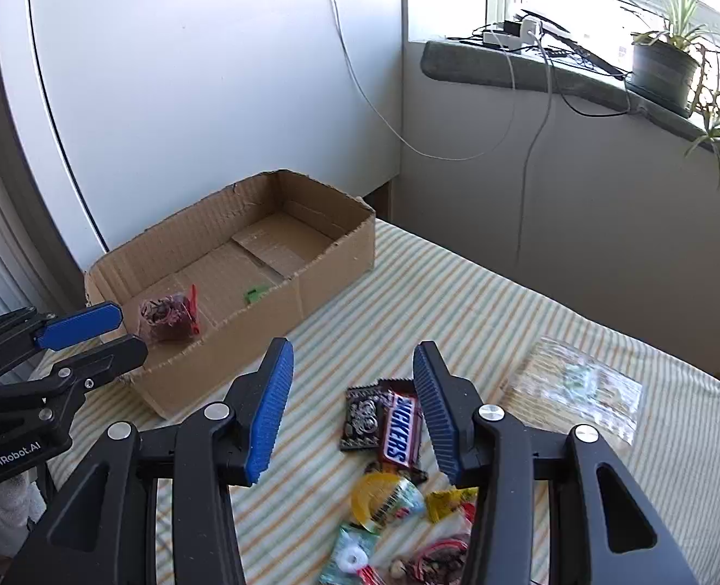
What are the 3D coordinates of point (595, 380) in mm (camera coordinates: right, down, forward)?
(169, 67, 191)

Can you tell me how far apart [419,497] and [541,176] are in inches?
22.42

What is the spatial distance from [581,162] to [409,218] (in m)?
0.441

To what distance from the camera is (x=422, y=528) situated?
0.173m

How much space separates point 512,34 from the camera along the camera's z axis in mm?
462

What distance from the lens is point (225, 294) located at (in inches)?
12.32

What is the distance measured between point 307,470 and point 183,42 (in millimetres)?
430

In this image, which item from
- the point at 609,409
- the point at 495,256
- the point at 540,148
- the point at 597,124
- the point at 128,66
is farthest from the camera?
the point at 495,256

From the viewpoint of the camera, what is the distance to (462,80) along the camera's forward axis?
20.19 inches

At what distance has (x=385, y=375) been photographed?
25.6 centimetres

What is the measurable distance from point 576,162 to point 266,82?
1.707 ft

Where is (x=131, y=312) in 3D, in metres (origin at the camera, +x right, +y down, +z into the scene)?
(-0.236, 0.026, 0.289)

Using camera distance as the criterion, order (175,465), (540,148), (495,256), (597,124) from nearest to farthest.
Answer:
1. (175,465)
2. (597,124)
3. (540,148)
4. (495,256)

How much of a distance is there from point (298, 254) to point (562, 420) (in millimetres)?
291

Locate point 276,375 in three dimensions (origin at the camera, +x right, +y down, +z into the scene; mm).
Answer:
(-25, 25, 96)

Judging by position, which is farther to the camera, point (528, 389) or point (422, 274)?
point (422, 274)

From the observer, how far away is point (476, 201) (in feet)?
2.143

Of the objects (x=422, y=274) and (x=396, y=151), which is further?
(x=396, y=151)

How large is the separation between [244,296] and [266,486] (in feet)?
0.594

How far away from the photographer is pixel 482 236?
27.19 inches

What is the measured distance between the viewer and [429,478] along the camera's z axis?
198mm

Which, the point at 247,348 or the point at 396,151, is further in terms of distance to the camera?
the point at 396,151

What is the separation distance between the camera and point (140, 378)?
179mm
